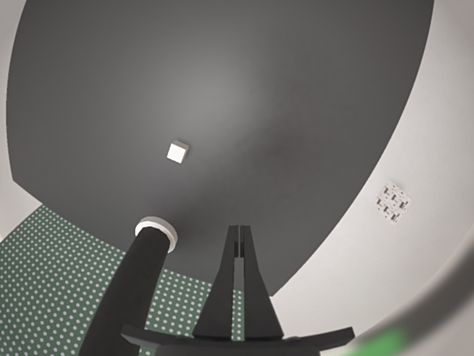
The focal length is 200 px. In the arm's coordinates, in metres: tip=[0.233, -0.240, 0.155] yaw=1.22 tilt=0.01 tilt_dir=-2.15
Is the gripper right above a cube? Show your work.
Cube: at (178, 151)
Going straight down, the gripper lands at: (241, 145)
Gap right in the picture ≈ -0.094 m
Gap up in the picture ≈ -0.002 m
Picture right, in the arm's axes = (cos(yaw), sin(yaw)) = (cos(1.22), sin(1.22)) = (0.344, 0.939)
Picture up, in the arm's axes = (-sin(yaw), cos(yaw)) = (-0.939, 0.344)
Move = gap right * picture right + gap up * picture up = -0.094 * (0.344, 0.939) + (-0.002) * (-0.939, 0.344) = (-0.030, -0.089) m
Target = tip + move = (0.233, -0.240) + (-0.030, -0.089) = (0.203, -0.329) m
Length of the move = sqrt((-0.030)^2 + (-0.089)^2) = 0.094 m
Lined up (within 0.02 m)? 0.094 >= 0.02, so no
